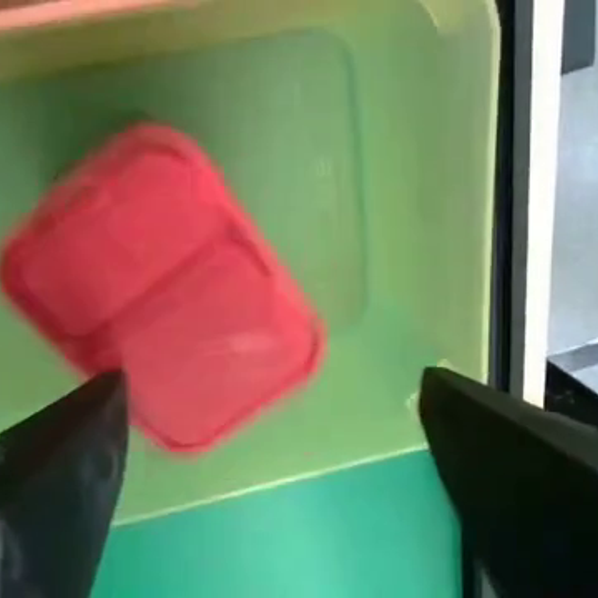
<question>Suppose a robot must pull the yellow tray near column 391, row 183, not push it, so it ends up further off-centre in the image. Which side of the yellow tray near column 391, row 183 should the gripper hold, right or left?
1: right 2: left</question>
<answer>1</answer>
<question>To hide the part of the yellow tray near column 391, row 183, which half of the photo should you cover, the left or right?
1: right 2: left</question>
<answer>1</answer>
